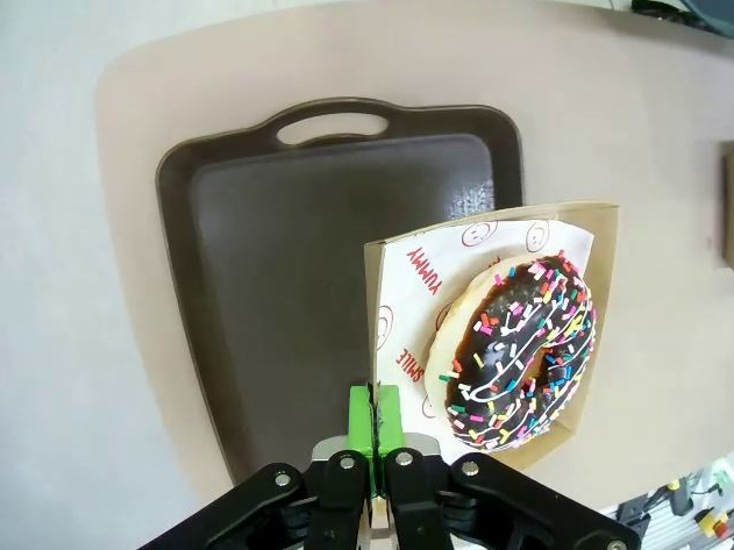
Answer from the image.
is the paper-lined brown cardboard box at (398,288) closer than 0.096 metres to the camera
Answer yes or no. no
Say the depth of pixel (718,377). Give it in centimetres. 39.9 centimetres
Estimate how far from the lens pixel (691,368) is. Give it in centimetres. 39.1 centimetres
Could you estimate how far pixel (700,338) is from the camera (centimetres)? 38.1 centimetres
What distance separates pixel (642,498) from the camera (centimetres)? 62.2 centimetres
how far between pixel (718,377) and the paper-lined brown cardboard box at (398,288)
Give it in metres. 0.533 metres
